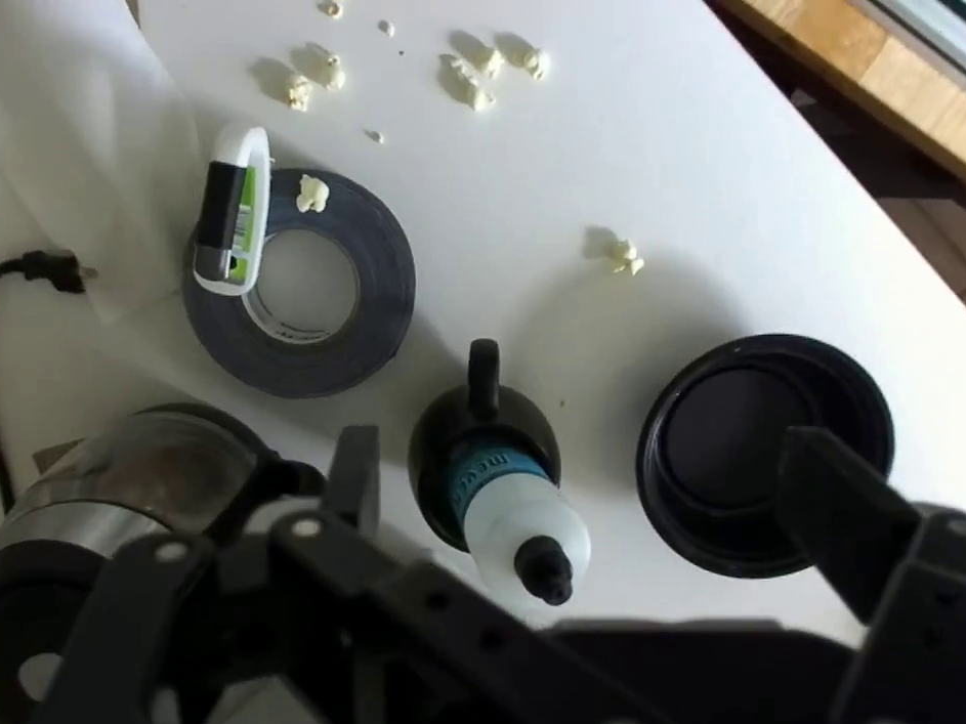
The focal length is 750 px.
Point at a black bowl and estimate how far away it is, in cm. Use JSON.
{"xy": [726, 441], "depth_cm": 57.1}
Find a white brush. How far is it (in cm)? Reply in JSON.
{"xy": [257, 195], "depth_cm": 45.0}
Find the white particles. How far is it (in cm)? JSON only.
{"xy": [481, 93], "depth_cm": 50.9}
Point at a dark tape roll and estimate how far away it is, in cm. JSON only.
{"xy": [378, 291], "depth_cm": 50.0}
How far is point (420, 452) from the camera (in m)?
0.495
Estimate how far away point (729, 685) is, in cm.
8.6
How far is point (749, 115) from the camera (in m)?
0.520
